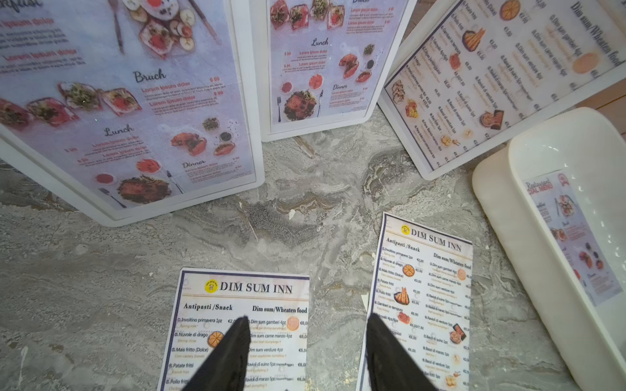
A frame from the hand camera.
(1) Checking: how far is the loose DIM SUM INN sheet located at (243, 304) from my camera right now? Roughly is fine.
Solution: 0.23 m or so.
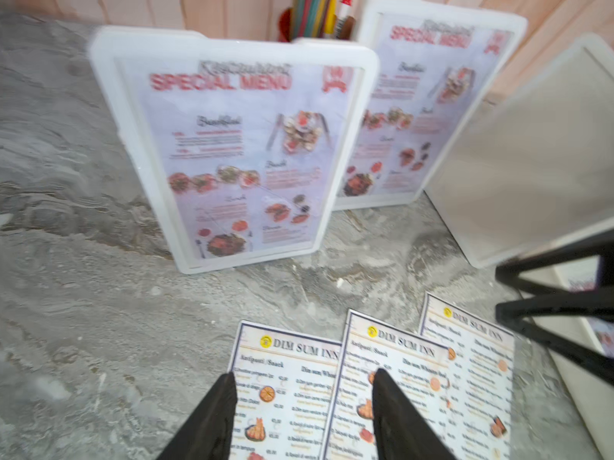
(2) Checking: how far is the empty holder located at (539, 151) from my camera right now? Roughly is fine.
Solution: 0.30 m or so.
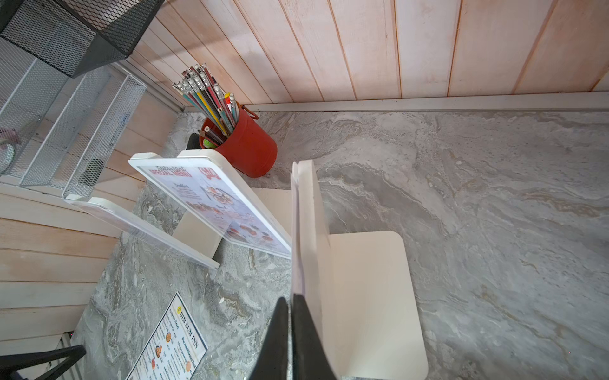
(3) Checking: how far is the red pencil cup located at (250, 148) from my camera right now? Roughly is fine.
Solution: 0.38 m or so.
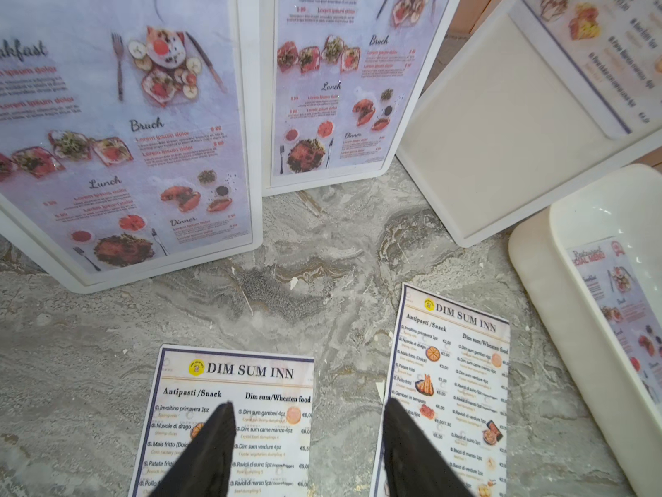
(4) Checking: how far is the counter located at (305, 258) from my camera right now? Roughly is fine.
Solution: 0.29 m or so.
